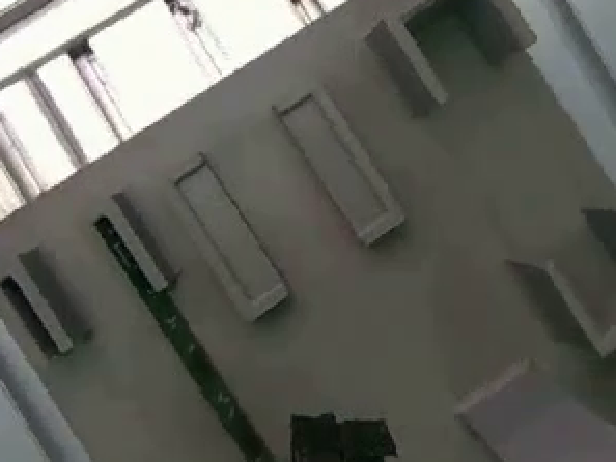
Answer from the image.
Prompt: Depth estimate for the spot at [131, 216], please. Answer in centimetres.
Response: Somewhere near 28 centimetres.

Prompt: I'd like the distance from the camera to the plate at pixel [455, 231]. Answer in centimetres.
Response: 29 centimetres or so.

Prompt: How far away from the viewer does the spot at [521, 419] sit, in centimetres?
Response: I'd estimate 26 centimetres.

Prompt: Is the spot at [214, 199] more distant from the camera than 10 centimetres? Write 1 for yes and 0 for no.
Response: 1

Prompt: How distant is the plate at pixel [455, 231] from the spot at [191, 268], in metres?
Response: Just about 0.09 metres.

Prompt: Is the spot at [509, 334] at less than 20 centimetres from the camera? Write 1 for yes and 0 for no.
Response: 0

